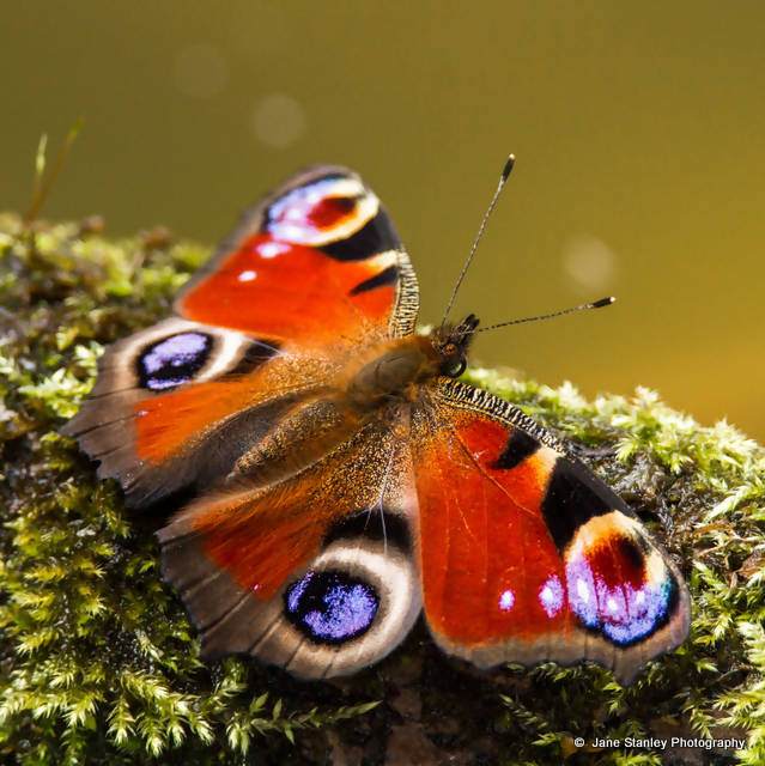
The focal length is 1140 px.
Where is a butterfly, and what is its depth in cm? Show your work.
Pixel: (362, 463)
Edges: (156, 324), (639, 664)
Size in the image = √((639 − 156)² + (664 − 324)²) = 591 px
Actual size ≈ 5.1 cm
Depth = focal length × actual size ÷ size in the image = 1140 × 5.1 ÷ 591 = 9.8 cm
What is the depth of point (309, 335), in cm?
11.3
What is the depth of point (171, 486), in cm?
10.0
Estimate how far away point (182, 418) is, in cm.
10.4
